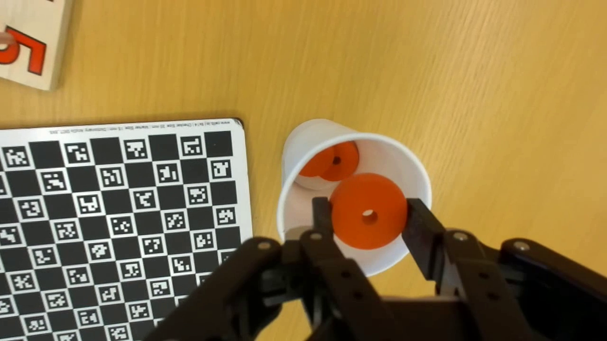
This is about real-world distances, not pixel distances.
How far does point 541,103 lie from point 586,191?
4.69 inches

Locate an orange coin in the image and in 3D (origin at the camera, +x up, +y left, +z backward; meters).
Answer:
(360, 189), at (-0.008, -0.026, -0.161)

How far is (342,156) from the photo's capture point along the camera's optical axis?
0.273 metres

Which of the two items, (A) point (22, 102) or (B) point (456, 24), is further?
(B) point (456, 24)

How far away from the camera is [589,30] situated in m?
0.292

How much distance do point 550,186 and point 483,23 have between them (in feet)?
0.590

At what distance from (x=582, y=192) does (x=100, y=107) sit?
0.445 metres

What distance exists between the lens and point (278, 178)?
293 mm

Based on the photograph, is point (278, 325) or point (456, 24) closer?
point (456, 24)

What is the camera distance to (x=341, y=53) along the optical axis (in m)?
0.265

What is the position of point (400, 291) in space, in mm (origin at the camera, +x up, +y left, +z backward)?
(-123, -99, -360)

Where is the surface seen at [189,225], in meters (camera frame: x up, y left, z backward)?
(-0.042, 0.093, -0.281)

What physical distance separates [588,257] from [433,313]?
1.349ft

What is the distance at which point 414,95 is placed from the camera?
28.7 cm

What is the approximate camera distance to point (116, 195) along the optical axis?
264 mm

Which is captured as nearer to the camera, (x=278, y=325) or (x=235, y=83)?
(x=235, y=83)

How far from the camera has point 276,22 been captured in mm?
250

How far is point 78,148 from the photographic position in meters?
0.250
